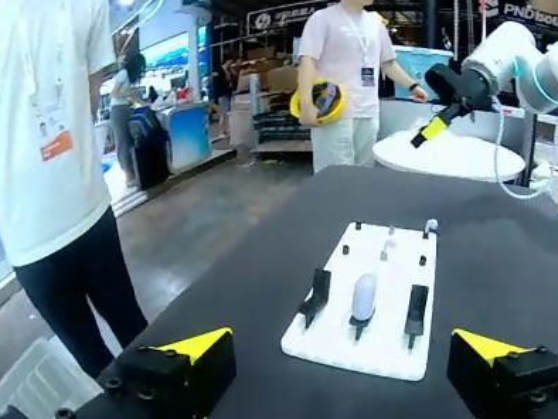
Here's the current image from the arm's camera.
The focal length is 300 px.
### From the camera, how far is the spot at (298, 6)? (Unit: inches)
207.5 inches

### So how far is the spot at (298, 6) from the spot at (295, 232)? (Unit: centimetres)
642.6 centimetres

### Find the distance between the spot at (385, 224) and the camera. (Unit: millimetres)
529 millimetres

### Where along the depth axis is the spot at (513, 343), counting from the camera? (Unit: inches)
9.0 inches

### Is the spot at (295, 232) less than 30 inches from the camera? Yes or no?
yes

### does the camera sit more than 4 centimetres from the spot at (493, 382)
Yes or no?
yes

